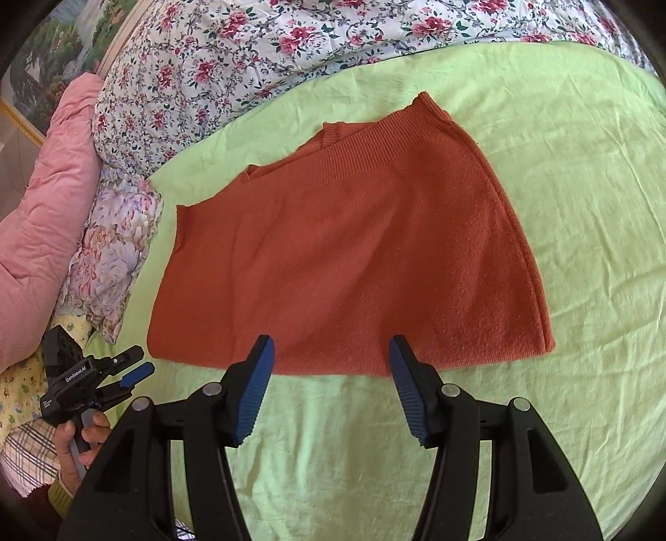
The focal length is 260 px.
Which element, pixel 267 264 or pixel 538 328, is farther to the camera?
pixel 267 264

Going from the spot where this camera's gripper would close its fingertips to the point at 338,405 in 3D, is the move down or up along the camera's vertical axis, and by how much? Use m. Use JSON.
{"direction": "down", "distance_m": 0.074}

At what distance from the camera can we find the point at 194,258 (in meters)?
0.360

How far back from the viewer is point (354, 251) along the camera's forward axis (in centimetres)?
23.7

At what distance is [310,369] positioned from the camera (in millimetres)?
211

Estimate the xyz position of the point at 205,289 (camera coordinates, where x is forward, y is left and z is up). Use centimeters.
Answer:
(31.3, 16.8, -2.5)

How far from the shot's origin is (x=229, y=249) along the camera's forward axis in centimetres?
32.3

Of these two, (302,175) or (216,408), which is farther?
(302,175)

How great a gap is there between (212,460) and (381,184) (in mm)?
265

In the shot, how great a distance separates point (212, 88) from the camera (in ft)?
1.092

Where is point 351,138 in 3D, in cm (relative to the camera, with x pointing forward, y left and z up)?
(29.2, -2.6, 16.9)

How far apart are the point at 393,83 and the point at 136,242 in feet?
2.233

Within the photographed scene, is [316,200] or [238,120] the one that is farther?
[238,120]

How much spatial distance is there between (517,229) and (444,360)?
10.6cm

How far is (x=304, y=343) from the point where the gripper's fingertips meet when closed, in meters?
0.102

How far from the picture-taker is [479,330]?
0.142 m

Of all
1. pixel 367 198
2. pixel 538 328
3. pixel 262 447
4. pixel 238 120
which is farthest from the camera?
pixel 238 120

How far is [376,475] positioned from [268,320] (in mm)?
177

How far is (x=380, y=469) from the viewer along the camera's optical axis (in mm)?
143

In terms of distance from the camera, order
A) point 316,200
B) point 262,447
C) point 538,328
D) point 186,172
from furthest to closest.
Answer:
point 186,172 > point 316,200 > point 262,447 > point 538,328

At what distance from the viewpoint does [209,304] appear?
29.7cm

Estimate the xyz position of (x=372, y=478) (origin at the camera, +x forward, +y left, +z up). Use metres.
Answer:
(0.142, -0.031, -0.155)

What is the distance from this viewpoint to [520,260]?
13.4 centimetres

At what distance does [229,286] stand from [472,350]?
0.867 ft

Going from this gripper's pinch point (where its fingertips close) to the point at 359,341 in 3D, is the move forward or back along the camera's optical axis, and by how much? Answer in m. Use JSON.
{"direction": "forward", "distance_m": 0.072}

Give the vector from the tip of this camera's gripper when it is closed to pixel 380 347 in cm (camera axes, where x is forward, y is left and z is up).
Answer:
(6.0, -3.8, -2.3)

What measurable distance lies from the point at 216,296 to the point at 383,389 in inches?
8.90
